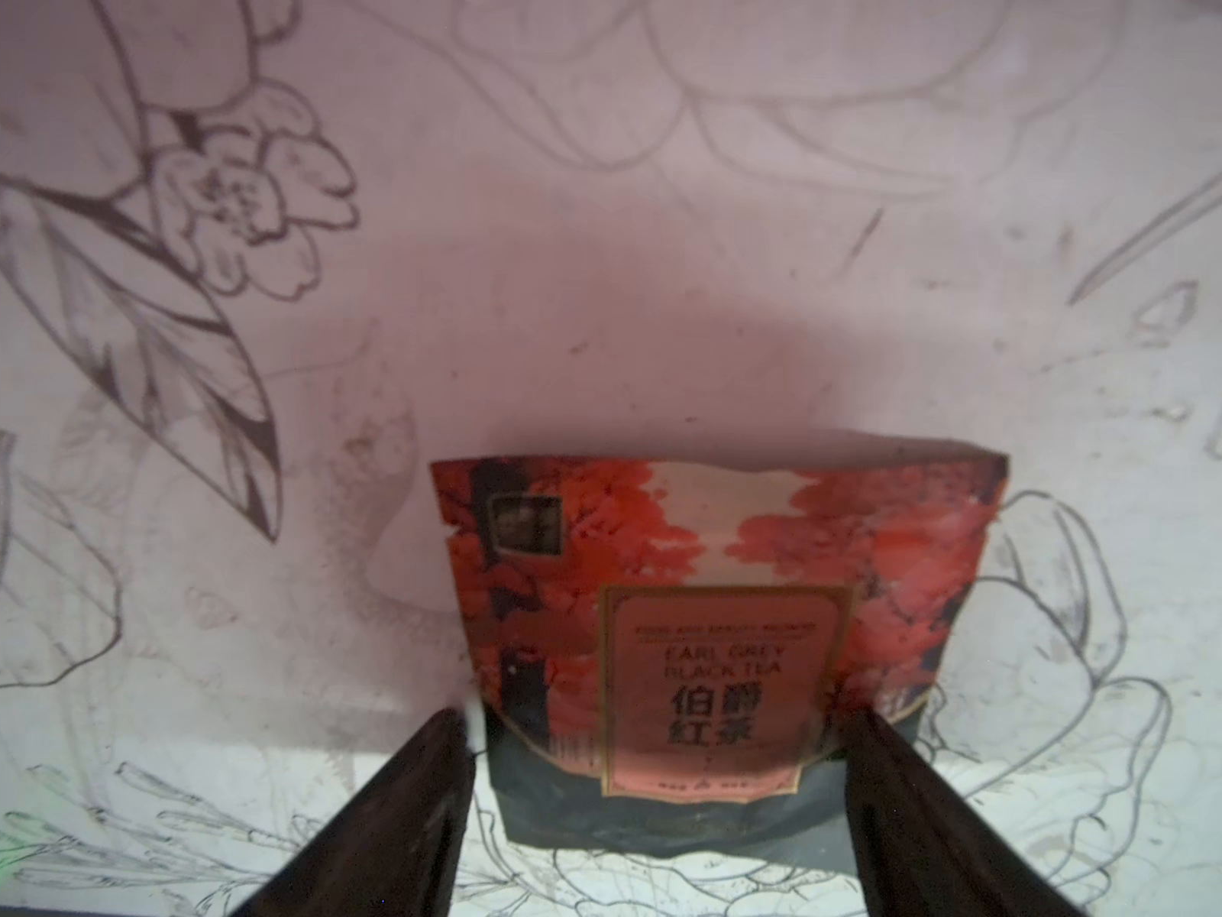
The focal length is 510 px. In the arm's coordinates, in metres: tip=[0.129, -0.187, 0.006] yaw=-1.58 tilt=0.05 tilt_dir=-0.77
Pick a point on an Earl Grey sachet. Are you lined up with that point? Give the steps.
Earl Grey sachet: pixel (716, 636)
Going straight down, the gripper lands at: (662, 739)
Offset right in the picture ~ 0.009 m
Offset up in the picture ~ 0.028 m
Picture right, in the arm's axes = (cos(yaw), sin(yaw)) = (cos(-1.58), sin(-1.58)) = (-0.009, -1.000)
Picture up, in the arm's axes = (-sin(yaw), cos(yaw)) = (1.000, -0.009)
Move = offset right * picture right + offset up * picture up = 0.009 * (-0.009, -1.000) + 0.028 * (1.000, -0.009) = (0.028, -0.009) m
Target = tip + move = (0.129, -0.187) + (0.028, -0.009) = (0.157, -0.196) m
Length of the move = sqrt(0.028**2 + (-0.009)**2) = 0.029 m
Lined up (within 0.02 m)? 0.029 >= 0.02, so no
